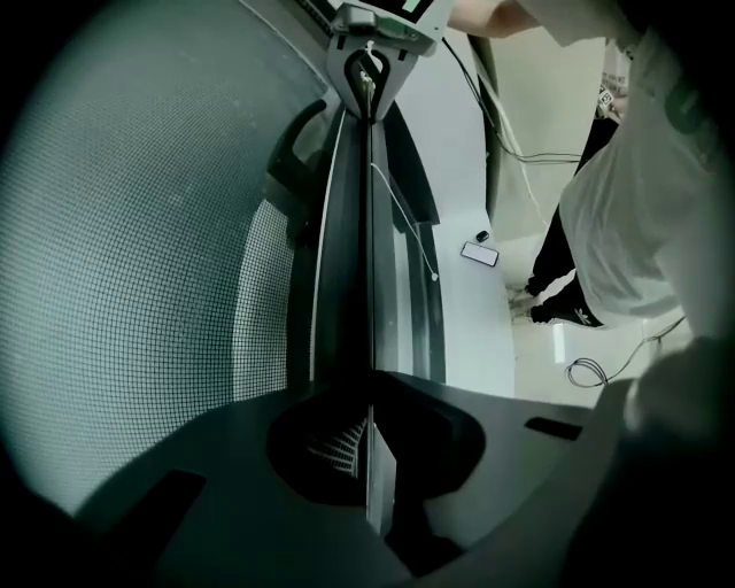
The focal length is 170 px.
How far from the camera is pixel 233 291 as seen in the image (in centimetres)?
13.0

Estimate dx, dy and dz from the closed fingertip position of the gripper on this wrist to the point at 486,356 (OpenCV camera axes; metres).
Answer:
(0.476, 0.212, 0.492)

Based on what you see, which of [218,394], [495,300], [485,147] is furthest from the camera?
[495,300]

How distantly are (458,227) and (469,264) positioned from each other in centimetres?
21.3

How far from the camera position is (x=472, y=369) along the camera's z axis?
24.12 inches

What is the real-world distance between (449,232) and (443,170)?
1.062 ft

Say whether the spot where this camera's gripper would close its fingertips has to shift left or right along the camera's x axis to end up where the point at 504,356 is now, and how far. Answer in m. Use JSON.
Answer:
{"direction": "right", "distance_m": 0.542}

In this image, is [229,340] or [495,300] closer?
[229,340]

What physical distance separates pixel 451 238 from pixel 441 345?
0.523 m

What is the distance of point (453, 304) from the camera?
0.728m

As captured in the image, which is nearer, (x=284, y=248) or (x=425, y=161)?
(x=284, y=248)

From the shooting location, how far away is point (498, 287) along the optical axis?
64.3 centimetres

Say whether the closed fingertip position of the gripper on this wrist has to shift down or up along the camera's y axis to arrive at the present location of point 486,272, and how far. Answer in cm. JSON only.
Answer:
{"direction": "up", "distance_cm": 13.8}

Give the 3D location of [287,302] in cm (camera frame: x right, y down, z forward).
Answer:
(-7.4, 1.0, 15.2)

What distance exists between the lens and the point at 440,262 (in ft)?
2.640

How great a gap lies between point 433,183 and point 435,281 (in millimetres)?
440

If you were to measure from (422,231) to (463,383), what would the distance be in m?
0.738

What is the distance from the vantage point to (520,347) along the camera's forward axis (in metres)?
0.777

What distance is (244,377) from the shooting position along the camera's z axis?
12.4 centimetres

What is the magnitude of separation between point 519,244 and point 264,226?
4.466 ft

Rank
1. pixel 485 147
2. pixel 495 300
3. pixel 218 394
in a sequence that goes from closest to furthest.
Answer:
1. pixel 218 394
2. pixel 485 147
3. pixel 495 300

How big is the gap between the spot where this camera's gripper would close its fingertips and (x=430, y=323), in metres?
0.676

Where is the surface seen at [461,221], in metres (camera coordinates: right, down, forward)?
(0.485, -0.367, 0.800)

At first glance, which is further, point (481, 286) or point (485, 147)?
point (481, 286)

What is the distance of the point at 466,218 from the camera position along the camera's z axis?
78.6 cm

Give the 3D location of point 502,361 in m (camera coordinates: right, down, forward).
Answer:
(0.540, 0.279, 0.564)

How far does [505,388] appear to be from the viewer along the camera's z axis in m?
0.524
